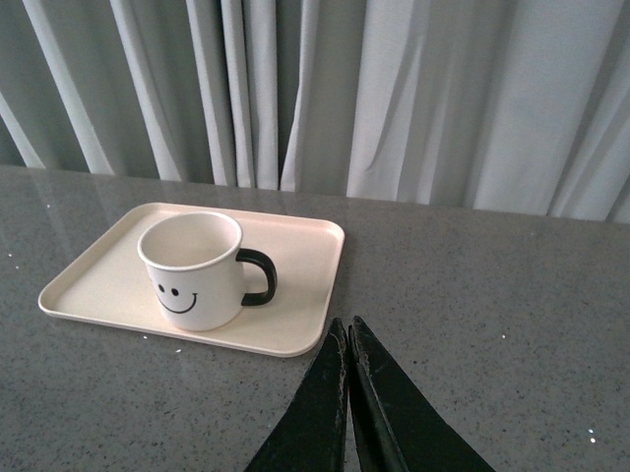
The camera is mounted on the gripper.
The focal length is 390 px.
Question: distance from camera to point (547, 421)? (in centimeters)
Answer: approx. 31 cm

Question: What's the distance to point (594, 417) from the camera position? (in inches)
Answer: approx. 12 in

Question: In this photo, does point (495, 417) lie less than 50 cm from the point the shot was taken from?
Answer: yep

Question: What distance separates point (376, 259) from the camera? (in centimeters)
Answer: approx. 49 cm

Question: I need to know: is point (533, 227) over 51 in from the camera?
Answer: nope

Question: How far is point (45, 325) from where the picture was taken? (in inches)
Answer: approx. 15 in

